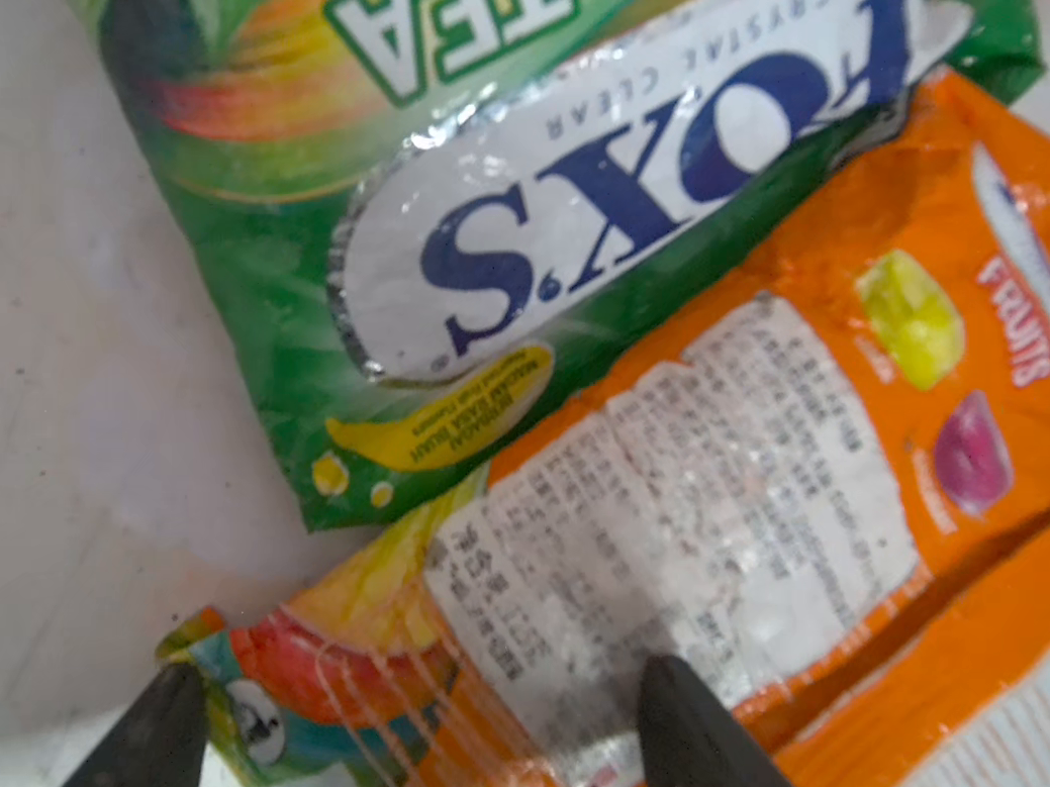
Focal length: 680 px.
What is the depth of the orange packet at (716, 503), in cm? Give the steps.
Physical size ≈ 5.3 cm
Endpoints: (613, 367), (855, 686)
Size in pixels = √((855 - 613)² + (686 - 367)²) = 400 px
Depth = focal length × physical size / size in pixels = 680 × 5.3 / 400 = 9.0 cm
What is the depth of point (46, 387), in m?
0.092
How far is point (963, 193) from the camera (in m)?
0.090
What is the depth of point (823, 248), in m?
0.091
